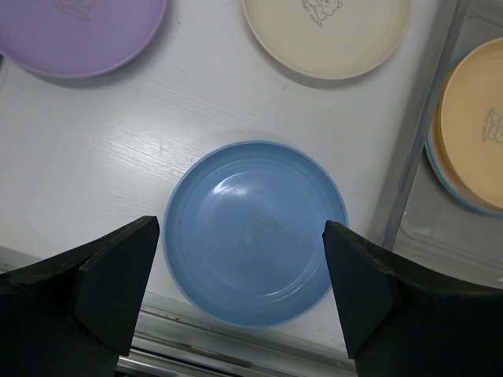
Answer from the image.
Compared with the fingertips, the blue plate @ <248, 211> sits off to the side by 0.2 cm right.
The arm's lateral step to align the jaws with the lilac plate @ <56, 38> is 20.5 cm left.
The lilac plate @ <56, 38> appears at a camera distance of 32.8 cm.
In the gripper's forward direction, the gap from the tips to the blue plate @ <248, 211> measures 12.0 cm.
